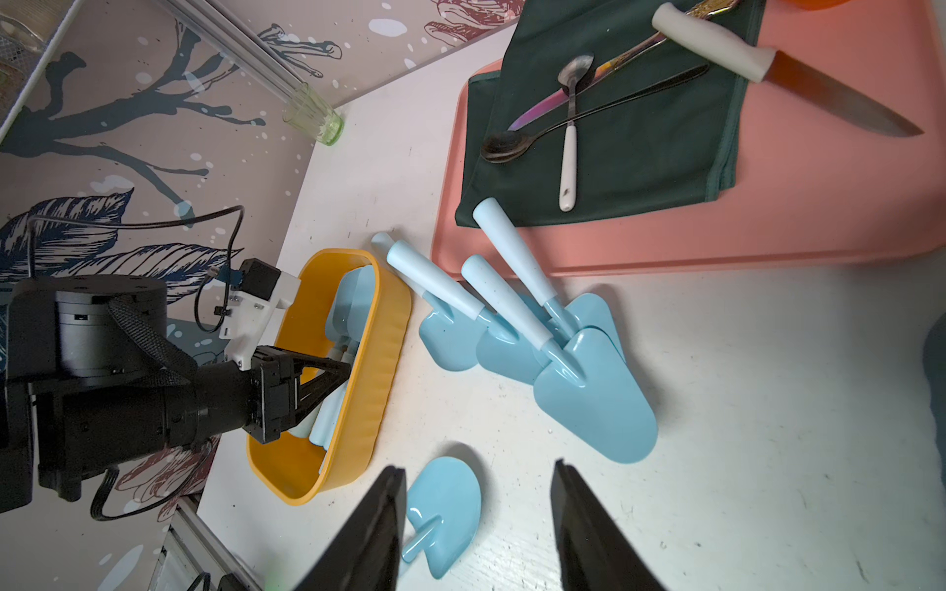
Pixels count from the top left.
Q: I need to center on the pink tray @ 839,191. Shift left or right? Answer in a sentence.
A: To bring the tool in line with the pink tray @ 839,191, nudge it right.
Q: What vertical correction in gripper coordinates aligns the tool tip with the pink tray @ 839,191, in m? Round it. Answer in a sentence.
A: The gripper's vertical error to the pink tray @ 839,191, expressed in its own frame, is 0.05m up.
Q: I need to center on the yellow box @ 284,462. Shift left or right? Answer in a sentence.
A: To bring the tool in line with the yellow box @ 284,462, nudge it left.
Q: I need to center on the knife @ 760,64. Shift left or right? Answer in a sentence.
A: To bring the tool in line with the knife @ 760,64, nudge it right.
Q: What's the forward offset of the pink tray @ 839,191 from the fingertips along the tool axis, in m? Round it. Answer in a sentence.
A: The remaining forward travel before the fingers are even with the pink tray @ 839,191 is 0.16m.
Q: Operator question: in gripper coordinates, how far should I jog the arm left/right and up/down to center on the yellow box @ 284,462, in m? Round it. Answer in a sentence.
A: In the gripper frame, pointing the fingers straight at the yellow box @ 284,462 calls for a shift of 0.22m to the left and 0.24m down.
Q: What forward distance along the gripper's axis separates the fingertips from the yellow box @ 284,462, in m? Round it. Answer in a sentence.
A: Projected onto the approach axis, the distance from the fingertips to the yellow box @ 284,462 comes to 0.19m.
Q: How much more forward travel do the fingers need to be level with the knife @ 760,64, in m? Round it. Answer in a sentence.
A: The approach depth from the fingertips to the knife @ 760,64 is about 0.23m.
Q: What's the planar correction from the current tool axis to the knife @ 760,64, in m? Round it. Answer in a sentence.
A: The in-plane displacement from the gripper axis to the knife @ 760,64 amounts to 0.21m to the right and 0.12m up.
